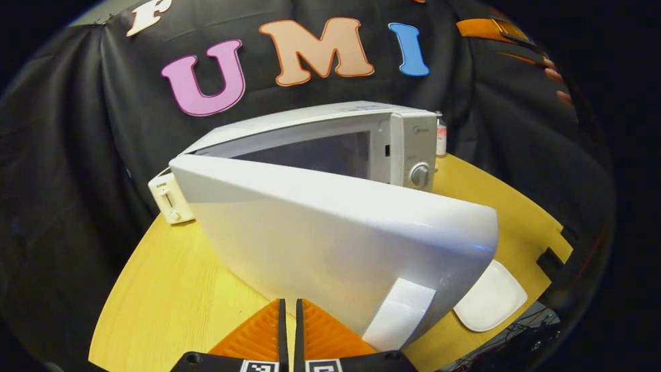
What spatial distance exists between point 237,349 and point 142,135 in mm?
844

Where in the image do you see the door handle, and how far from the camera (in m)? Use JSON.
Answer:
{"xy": [398, 311], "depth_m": 0.092}

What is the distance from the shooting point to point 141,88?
0.470m

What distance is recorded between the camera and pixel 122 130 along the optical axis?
49.3 centimetres

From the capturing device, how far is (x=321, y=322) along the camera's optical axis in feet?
0.328

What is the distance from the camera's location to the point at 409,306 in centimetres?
9.1

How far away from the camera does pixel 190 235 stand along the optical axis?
17.25 inches

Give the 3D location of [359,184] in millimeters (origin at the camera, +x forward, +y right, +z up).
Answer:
(123, 17, 1)

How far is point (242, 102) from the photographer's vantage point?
621mm

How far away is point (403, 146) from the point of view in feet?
1.011

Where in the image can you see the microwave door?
(330, 240)

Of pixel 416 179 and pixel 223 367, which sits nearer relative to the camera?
pixel 223 367

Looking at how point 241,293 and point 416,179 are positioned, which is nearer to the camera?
point 241,293

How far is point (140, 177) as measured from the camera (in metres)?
0.591

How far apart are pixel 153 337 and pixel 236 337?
315 millimetres

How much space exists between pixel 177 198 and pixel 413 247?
0.579m

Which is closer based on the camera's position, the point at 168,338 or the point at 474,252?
the point at 474,252

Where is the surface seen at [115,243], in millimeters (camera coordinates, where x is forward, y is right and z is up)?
(435, -725, -196)

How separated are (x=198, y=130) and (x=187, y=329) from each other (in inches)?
26.52
